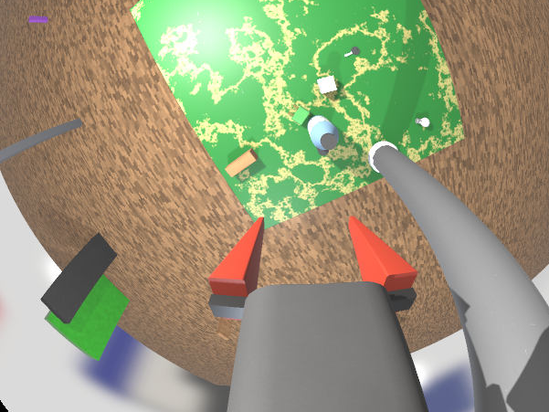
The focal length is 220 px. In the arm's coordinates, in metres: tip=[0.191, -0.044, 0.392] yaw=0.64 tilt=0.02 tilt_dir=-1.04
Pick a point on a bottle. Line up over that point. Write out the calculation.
Bottle: pixel (322, 131)
Spot straight below the gripper: (296, 122)
Offset right in the picture ~ 0.049 m
Offset up in the picture ~ 0.002 m
Picture right, in the arm's axes = (cos(yaw), sin(yaw)) = (cos(0.64), sin(0.64)) = (0.802, 0.597)
Picture up, in the arm's axes = (-sin(yaw), cos(yaw)) = (-0.597, 0.802)
Move = offset right * picture right + offset up * picture up = 0.049 * (0.802, 0.597) + 0.002 * (-0.597, 0.802) = (0.038, 0.031) m
Target = tip + move = (0.191, -0.044) + (0.038, 0.031) = (0.229, -0.013) m
Distance to move = sqrt(0.038**2 + 0.031**2) = 0.049 m
Lined up before moving (within 0.02 m)? 0.049 >= 0.02, so no
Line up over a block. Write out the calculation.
Block: pixel (241, 163)
Spot straight below the gripper: (296, 122)
Offset right in the picture ~ -0.141 m
Offset up in the picture ~ -0.099 m
Picture right, in the arm's axes = (cos(yaw), sin(yaw)) = (cos(0.64), sin(0.64)) = (0.802, 0.597)
Picture up, in the arm's axes = (-sin(yaw), cos(yaw)) = (-0.597, 0.802)
Move = offset right * picture right + offset up * picture up = -0.141 * (0.802, 0.597) + (-0.099) * (-0.597, 0.802) = (-0.054, -0.164) m
Target = tip + move = (0.191, -0.044) + (-0.054, -0.164) = (0.137, -0.208) m
Distance to move = sqrt((-0.054)**2 + (-0.164)**2) = 0.173 m
Lined up before moving (within 0.02 m)? 0.173 >= 0.02, so no
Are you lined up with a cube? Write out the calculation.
Cube: pixel (326, 84)
Spot straight below the gripper: (296, 122)
Offset right in the picture ~ 0.070 m
Offset up in the picture ~ 0.095 m
Picture right, in the arm's axes = (cos(yaw), sin(yaw)) = (cos(0.64), sin(0.64)) = (0.802, 0.597)
Picture up, in the arm's axes = (-sin(yaw), cos(yaw)) = (-0.597, 0.802)
Move = offset right * picture right + offset up * picture up = 0.070 * (0.802, 0.597) + 0.095 * (-0.597, 0.802) = (-0.001, 0.118) m
Target = tip + move = (0.191, -0.044) + (-0.001, 0.118) = (0.190, 0.074) m
Distance to move = sqrt((-0.001)**2 + 0.118**2) = 0.118 m
Lined up (within 0.02 m)? 0.118 >= 0.02, so no
